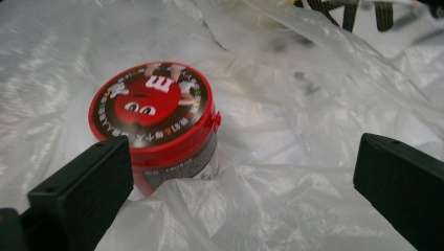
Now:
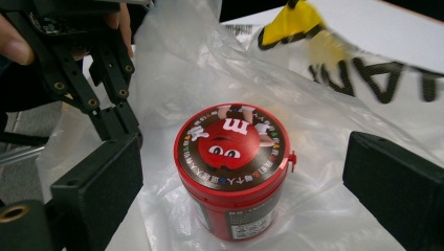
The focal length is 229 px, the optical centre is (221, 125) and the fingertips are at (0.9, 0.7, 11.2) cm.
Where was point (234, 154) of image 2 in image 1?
[149, 110]
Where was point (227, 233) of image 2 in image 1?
[155, 194]
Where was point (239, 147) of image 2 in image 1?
[156, 104]
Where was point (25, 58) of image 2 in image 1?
out of view
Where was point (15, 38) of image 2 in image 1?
out of view
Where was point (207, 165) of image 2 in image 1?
[120, 121]
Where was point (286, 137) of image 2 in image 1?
[210, 95]
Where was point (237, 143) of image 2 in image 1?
[155, 100]
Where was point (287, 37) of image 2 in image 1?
out of view
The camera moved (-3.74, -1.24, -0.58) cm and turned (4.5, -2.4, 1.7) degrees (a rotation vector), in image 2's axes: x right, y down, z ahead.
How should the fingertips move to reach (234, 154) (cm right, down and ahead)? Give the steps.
Same point in image 1: (149, 110)
Lens distortion: small
Without the rotation = (149, 110) rotated by (-4.5, 2.4, -1.7) degrees = (159, 130)
Parallax in x = 159 - 234 = -75 px
Pixels from centre = 159 - 221 = -62 px
Depth = (focal length * move right - pixels from centre * move ahead) / parallax = (229 * (-3.74) - (-62) * (-0.58)) / (-75) = (-856.46 - 35.96) / (-75) = -892.42 / (-75) = 11.9 cm
Right of the camera = (x - centre x) * depth / focal length = (234 - 221) * 11.9 / 229 = 0.7 cm
Down from the camera = (y - centre y) * depth / focal length = (154 - 125) * 11.9 / 229 = 1.5 cm
Offset = (right, down, depth) - fingertips = (0.7, 1.5, 11.9) - (0.9, 0.7, 11.2) = (-0.2, 0.8, 0.7) cm
Between the fingers? maybe
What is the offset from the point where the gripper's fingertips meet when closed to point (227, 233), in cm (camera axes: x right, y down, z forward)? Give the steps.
Same point in image 1: (155, 194)
Lens distortion: small
Without the rotation = (155, 194) rotated by (-4.5, 2.4, -1.7) degrees = (166, 215)
Parallax in x = 166 - 227 = -61 px
Pixels from centre = 166 - 221 = -55 px
Depth = (focal length * move right - pixels from centre * move ahead) / parallax = (229 * (-3.74) - (-55) * (-0.58)) / (-61) = (-856.46 - 31.9) / (-61) = -888.36 / (-61) = 14.6 cm
Right of the camera = (x - centre x) * depth / focal length = (227 - 221) * 14.6 / 229 = 0.4 cm
Down from the camera = (y - centre y) * depth / focal length = (233 - 125) * 14.6 / 229 = 6.9 cm
Offset = (right, down, depth) - fingertips = (0.4, 6.9, 14.6) - (0.9, 0.7, 11.2) = (-0.5, 6.2, 3.4) cm
Between the fingers? no
